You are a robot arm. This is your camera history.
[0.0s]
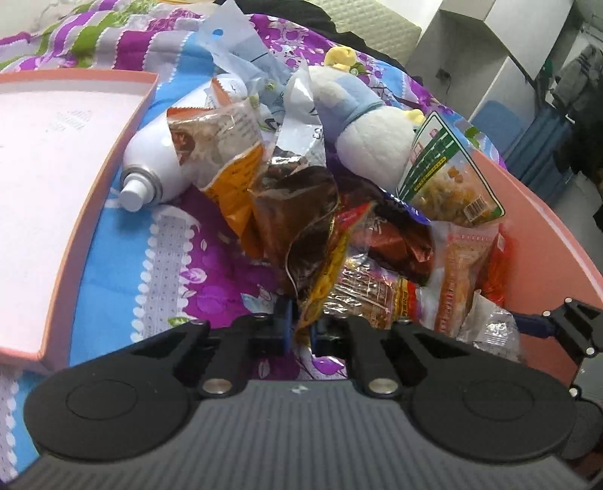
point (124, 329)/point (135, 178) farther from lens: Point (135, 178).
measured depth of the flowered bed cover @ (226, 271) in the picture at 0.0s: 0.172 metres.
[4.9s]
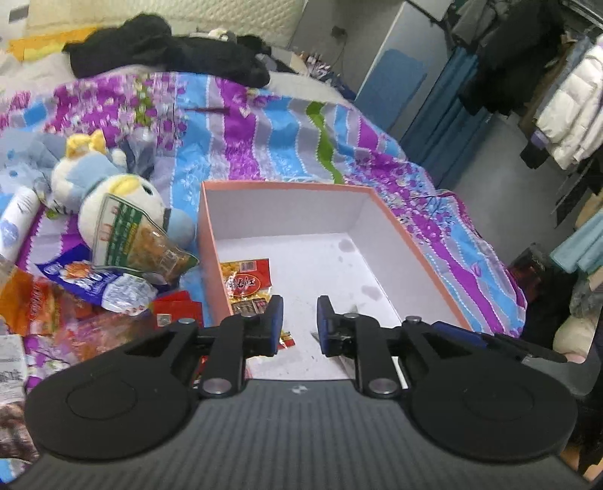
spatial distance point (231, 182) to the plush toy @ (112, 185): 0.169 metres.
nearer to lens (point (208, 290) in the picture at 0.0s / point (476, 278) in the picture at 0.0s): Point (208, 290) in the picture at 0.0s.
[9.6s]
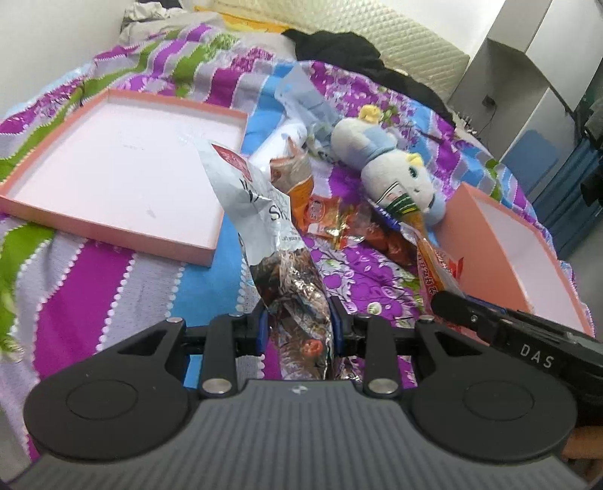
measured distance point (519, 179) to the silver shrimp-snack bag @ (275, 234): 2.067 metres.
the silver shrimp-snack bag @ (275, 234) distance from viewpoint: 0.140 metres.
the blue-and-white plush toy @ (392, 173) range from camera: 0.441 metres.
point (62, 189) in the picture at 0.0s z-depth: 0.145 metres.
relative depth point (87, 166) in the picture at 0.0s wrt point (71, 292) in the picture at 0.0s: 0.066 metres.
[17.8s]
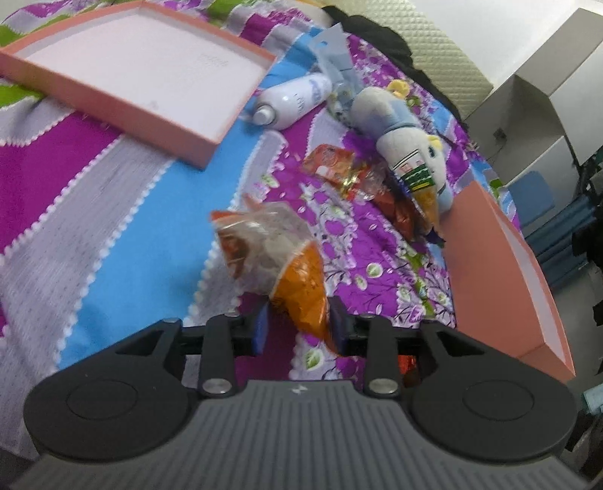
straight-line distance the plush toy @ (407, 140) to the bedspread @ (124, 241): 0.410 metres.
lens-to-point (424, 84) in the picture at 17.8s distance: 0.770 metres.
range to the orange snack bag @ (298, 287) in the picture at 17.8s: 0.134 metres.
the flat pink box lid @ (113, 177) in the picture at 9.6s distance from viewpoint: 0.319 metres.
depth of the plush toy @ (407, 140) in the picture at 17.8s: 0.409 metres.
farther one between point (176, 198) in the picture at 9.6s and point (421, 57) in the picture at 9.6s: Point (421, 57) in the picture at 9.6s.
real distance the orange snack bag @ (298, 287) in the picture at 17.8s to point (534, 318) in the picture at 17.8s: 0.294 metres.
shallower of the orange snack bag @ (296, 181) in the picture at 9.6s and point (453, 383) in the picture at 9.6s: Point (453, 383) in the picture at 9.6s.
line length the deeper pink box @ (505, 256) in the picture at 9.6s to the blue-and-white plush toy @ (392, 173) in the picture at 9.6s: 0.226 metres.
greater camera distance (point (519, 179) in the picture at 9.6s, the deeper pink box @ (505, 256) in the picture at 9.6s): Point (519, 179) in the picture at 9.6s.
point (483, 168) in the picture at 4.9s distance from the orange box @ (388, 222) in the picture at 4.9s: 2.007 metres.
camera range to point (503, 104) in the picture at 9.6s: 1.631 metres.
